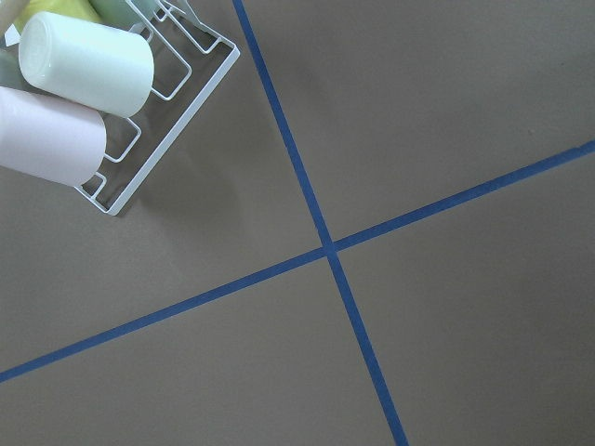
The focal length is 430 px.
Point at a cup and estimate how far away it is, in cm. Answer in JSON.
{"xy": [96, 65], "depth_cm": 34.6}
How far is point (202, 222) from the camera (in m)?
0.44
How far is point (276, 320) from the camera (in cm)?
40.3
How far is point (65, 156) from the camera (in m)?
0.36
